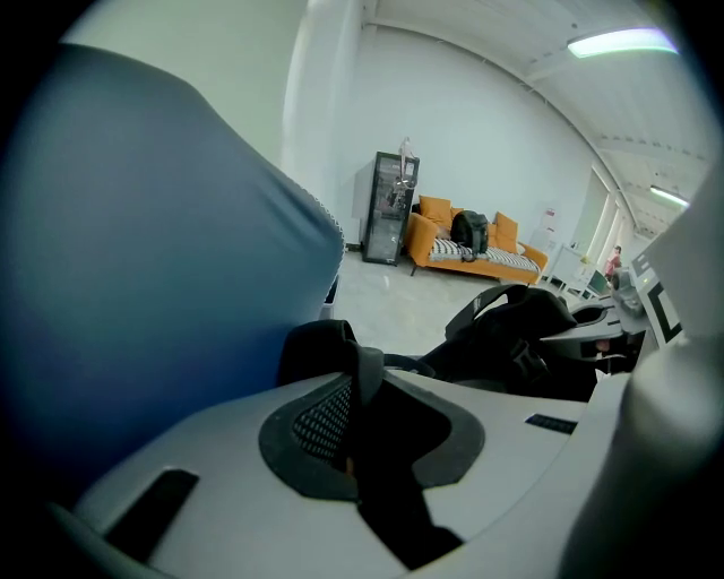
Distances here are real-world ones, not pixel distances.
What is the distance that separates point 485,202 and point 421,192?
0.84m

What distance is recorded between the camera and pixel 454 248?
4.513 feet

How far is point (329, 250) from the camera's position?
0.727ft

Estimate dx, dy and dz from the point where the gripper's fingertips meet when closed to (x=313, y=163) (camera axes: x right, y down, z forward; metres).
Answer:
(-0.250, -0.675, 0.605)

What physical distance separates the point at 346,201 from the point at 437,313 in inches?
54.95

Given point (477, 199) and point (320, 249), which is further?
point (477, 199)

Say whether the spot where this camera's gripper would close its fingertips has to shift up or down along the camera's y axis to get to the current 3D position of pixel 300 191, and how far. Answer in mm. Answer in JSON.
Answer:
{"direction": "up", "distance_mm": 159}

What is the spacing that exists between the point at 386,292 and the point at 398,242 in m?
0.59

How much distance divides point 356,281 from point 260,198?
1.27 meters

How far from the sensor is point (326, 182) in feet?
2.95

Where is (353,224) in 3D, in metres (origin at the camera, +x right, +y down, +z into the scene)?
(-0.103, -0.704, 1.792)

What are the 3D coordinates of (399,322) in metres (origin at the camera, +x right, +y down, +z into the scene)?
(0.229, 0.212, 1.036)

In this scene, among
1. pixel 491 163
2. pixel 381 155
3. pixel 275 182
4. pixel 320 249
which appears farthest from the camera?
pixel 491 163

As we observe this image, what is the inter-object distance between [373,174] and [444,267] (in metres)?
1.02

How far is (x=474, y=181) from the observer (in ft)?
5.01

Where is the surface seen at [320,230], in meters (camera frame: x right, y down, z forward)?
(-0.052, -0.072, 0.199)

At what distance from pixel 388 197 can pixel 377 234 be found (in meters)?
0.35

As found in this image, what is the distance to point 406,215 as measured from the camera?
4.806 feet

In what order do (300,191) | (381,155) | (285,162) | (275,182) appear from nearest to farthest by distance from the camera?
(275,182) → (300,191) → (285,162) → (381,155)

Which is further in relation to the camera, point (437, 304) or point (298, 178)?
point (437, 304)

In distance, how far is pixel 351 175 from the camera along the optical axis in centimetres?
153.8

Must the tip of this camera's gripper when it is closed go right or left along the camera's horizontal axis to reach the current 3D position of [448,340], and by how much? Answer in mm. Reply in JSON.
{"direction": "right", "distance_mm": 98}

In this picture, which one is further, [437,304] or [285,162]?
[437,304]

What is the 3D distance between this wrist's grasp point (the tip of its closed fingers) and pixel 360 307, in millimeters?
1014

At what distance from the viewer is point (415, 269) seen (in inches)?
61.23

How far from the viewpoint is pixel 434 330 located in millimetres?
1010

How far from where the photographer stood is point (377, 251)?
65.12 inches
